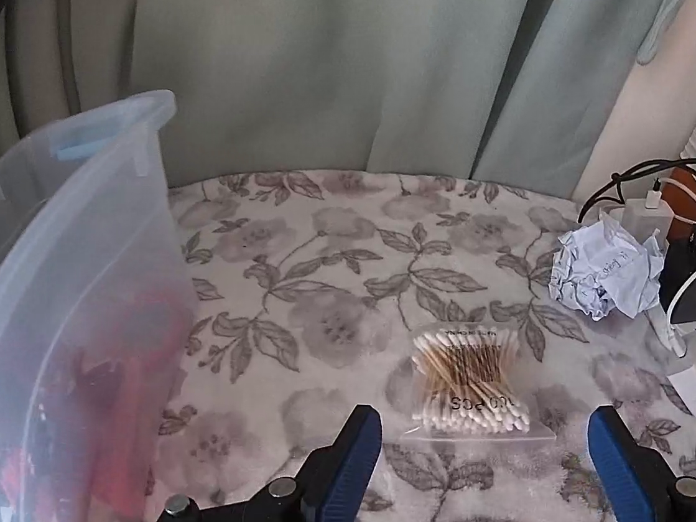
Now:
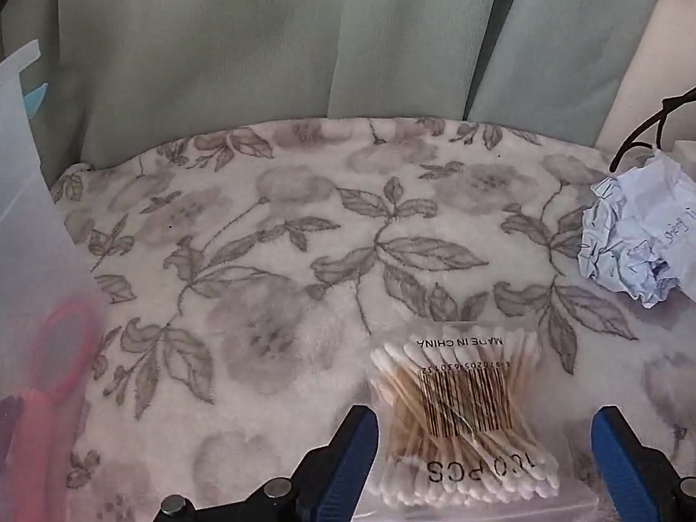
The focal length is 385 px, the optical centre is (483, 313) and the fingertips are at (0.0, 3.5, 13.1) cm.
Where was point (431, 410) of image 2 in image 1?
[453, 370]
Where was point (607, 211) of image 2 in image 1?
[568, 254]
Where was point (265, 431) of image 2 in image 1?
[339, 388]
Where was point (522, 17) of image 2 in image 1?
[519, 99]
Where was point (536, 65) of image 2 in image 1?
[527, 136]
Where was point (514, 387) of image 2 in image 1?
[502, 363]
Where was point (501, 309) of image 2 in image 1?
[494, 318]
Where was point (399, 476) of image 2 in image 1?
[433, 406]
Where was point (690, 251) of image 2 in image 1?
[621, 281]
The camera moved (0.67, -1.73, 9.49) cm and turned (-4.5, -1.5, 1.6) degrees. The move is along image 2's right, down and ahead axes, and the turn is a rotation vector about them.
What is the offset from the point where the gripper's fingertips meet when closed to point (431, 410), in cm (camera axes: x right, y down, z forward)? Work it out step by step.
In image 1: (453, 370)
Lens distortion: small
Corrected for the turn = (453, 370) rotated by (4.5, 1.5, -1.6) degrees = (465, 340)
Parallax in y = 340 − 410 = -70 px
Pixels from centre = 340 − 313 = 27 px
Depth = (focal length × move down − pixels from centre × move ahead) ÷ parallax = (385 × (-1.73) − 27 × 9.49) ÷ (-70) = (-666.05 − 256.23) ÷ (-70) = -922.28 ÷ (-70) = 13.2 cm
Right of the camera = (x − centre x) × depth ÷ focal length = (431 − 483) × 13.2 ÷ 385 = -1.8 cm
Down from the camera = (y − centre y) × depth ÷ focal length = (410 − 313) × 13.2 ÷ 385 = 3.3 cm
Offset = (right, down, depth) − fingertips = (-1.8, 3.3, 13.2) − (0.0, 3.5, 13.1) = (-1.8, -0.2, 0.1) cm
Is that point where the fingertips would close? yes
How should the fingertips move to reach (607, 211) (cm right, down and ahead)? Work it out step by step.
In image 1: (568, 254)
Lens distortion: too large to triangulate
Depth ≈ 18.4 cm
Right of the camera ≈ 6.3 cm
Down from the camera ≈ -5.2 cm
Offset = (right, down, depth) − fingertips = (6.3, -5.2, 18.4) − (0.0, 3.5, 13.1) = (6.3, -8.7, 5.3) cm
Is that point where the fingertips would close? no
